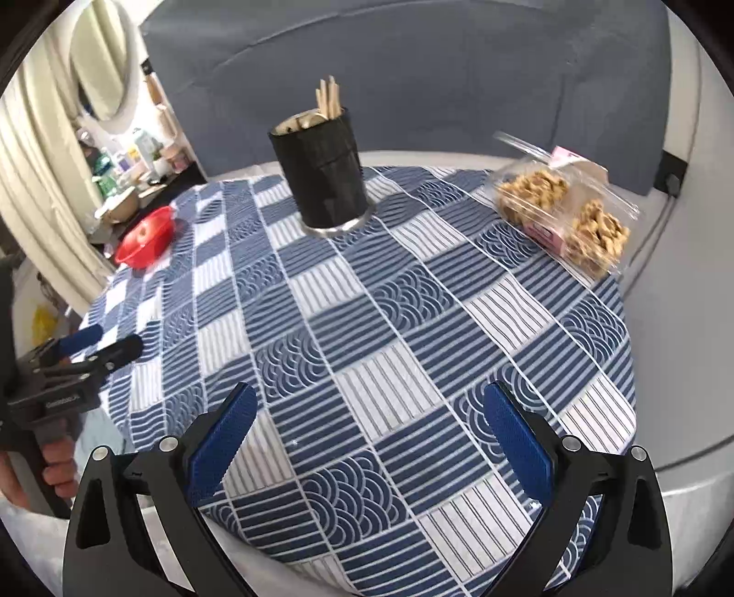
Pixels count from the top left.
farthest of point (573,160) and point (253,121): point (253,121)
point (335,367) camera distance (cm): 26.9
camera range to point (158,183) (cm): 66.9
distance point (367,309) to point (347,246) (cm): 11.0
